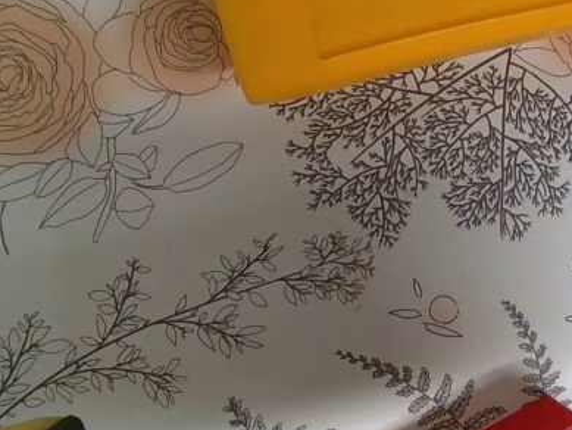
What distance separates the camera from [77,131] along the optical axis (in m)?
0.142

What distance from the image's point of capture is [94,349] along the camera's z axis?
0.140 metres

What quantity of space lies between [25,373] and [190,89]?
0.252ft

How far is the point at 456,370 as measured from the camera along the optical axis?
0.138 meters

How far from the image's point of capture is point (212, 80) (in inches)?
5.58

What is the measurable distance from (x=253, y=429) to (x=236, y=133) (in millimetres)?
71

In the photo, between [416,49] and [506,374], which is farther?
[506,374]

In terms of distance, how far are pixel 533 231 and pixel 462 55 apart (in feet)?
0.169

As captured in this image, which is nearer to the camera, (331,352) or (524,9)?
(524,9)

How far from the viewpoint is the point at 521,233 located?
13.9 centimetres

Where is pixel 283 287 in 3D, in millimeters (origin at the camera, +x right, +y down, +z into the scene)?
(0, 18, 139)

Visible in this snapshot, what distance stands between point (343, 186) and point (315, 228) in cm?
1.2

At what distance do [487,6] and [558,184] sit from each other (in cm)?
5.5

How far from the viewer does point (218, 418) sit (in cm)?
13.9

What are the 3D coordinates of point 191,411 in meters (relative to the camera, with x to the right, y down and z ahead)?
(-0.022, 0.047, 0.139)

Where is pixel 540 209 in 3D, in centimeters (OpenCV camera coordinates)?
(6.5, -0.1, 13.9)

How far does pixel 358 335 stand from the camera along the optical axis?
13.9 centimetres

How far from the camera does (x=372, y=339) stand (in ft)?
0.454

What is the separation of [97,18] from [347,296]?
0.292ft

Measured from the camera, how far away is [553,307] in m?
0.138
